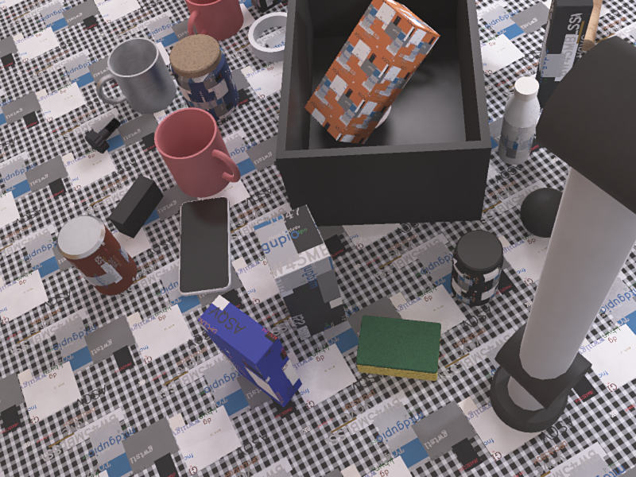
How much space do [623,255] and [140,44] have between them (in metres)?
0.887

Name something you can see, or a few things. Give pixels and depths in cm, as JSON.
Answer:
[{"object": "box", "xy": [302, 271], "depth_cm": 74.3}, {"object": "phone", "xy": [204, 246], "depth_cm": 97.8}]

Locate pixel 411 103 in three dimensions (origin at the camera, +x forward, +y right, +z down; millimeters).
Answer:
(1061, 146, -211)

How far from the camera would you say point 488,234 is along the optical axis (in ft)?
2.677

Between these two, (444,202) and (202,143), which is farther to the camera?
(202,143)

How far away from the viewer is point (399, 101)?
41.97 inches

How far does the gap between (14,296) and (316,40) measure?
63.1cm

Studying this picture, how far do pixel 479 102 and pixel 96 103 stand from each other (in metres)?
0.662

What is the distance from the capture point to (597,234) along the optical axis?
1.310ft

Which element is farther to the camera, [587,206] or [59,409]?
[59,409]

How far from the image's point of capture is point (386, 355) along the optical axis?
0.834 m

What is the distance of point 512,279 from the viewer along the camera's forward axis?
0.899 m

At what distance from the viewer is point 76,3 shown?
1.289 m

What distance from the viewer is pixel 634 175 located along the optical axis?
32.0cm

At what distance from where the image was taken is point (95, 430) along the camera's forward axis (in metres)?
0.876

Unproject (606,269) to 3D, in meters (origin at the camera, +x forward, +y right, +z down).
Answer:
(0.439, 0.186, 0.020)

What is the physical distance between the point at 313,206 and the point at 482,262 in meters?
0.251

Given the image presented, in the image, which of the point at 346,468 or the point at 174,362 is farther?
the point at 174,362
